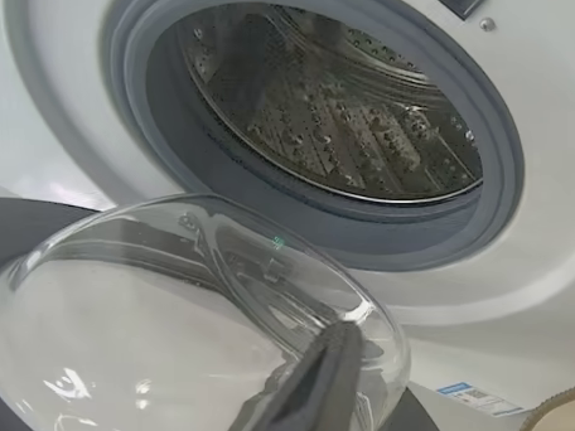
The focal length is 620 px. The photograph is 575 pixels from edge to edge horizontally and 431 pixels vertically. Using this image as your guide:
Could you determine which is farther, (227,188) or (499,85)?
(227,188)

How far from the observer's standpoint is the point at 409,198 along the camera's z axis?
26.41 inches

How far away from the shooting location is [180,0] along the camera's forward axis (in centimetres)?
45.0

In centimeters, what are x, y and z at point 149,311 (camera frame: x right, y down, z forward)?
(-8.0, 5.9, 40.2)

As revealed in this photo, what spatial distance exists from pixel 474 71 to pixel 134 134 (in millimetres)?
316

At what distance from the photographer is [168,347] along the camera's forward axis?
38.7 centimetres

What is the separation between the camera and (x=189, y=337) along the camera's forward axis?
1.295 ft

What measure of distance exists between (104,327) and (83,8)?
0.770 feet

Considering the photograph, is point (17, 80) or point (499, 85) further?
point (17, 80)

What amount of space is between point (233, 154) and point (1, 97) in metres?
0.191

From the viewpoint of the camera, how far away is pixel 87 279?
413 millimetres

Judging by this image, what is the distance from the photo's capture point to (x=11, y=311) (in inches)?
15.73

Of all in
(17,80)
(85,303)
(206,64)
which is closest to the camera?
(85,303)

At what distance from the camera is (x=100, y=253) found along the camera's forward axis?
43.0 cm

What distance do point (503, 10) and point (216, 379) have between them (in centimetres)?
27.2

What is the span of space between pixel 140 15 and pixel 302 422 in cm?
44.1

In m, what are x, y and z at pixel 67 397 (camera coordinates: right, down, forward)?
(-0.113, 0.097, 0.359)

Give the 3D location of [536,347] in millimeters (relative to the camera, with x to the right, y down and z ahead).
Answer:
(260, 139, 619)

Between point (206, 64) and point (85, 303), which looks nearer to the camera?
point (85, 303)

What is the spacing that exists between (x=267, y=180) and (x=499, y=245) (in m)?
0.258

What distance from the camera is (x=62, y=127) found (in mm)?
622

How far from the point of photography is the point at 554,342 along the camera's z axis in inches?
23.49

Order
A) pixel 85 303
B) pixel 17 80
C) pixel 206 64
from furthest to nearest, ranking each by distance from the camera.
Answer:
pixel 206 64, pixel 17 80, pixel 85 303
